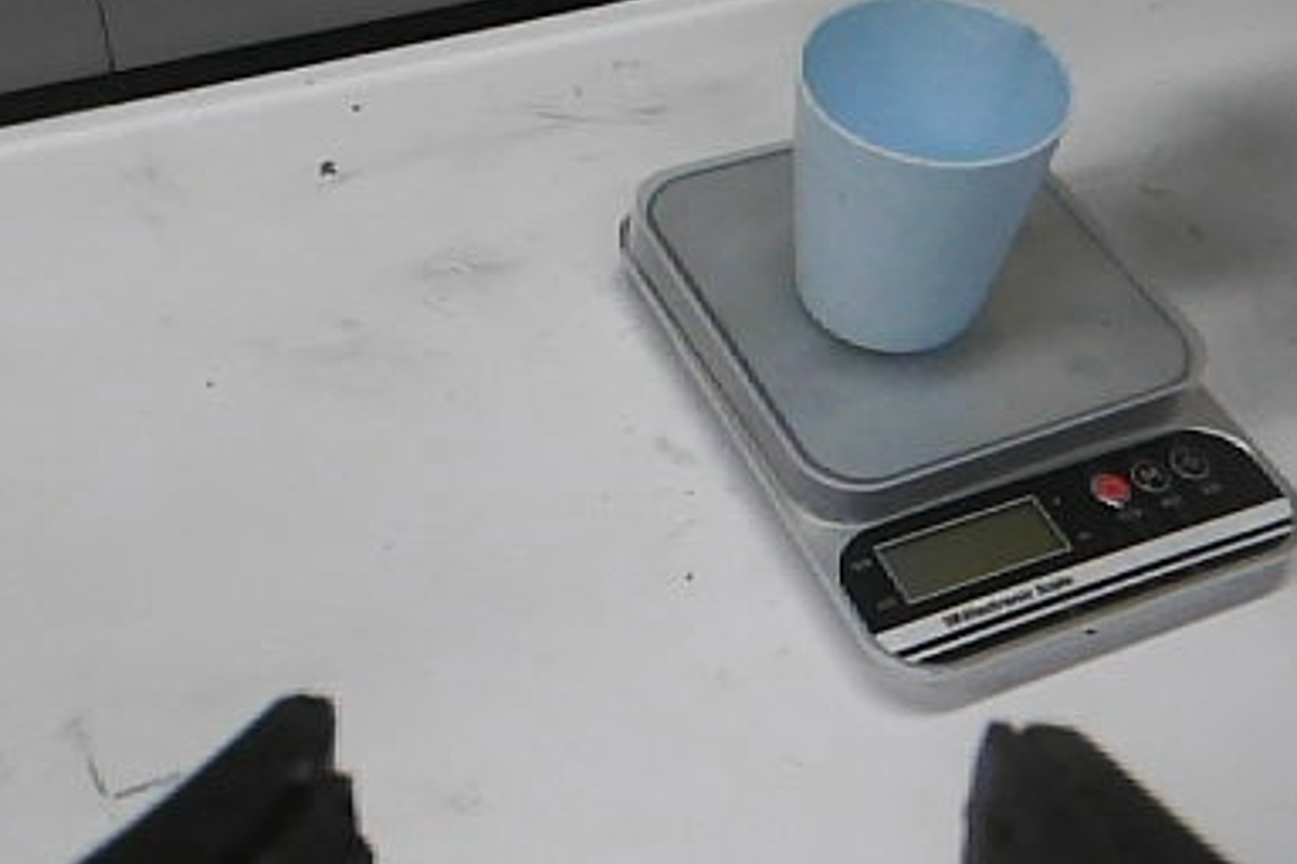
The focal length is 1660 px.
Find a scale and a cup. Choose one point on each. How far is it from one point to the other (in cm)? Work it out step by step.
Scale: pixel (1021, 499), depth ≈ 48.2 cm
Cup: pixel (932, 96), depth ≈ 48.3 cm
Difference in the image plane ≈ 12.0 cm
Depth difference = 48.3 - 48.2 = 0.1 cm
Straight-line distance = sqrt(difference in the image plane^2 + depth difference^2) = sqrt(12.0^2 + 0.1^2) = 12.0 cm
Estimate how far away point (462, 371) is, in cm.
53.1
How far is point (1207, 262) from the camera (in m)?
0.594
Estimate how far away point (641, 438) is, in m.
0.518
